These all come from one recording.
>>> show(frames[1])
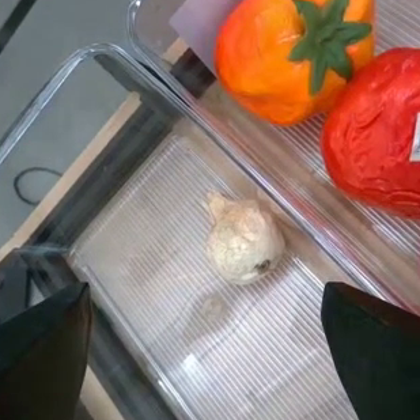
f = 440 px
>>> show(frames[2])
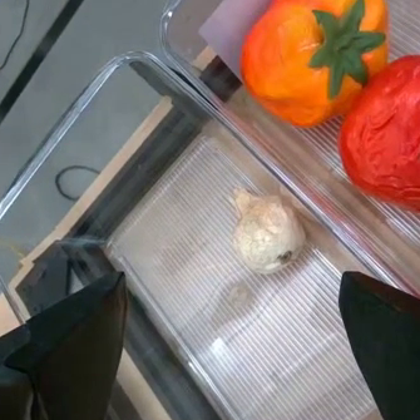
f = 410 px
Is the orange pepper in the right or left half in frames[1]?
right

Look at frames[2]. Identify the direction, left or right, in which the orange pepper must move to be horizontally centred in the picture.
left

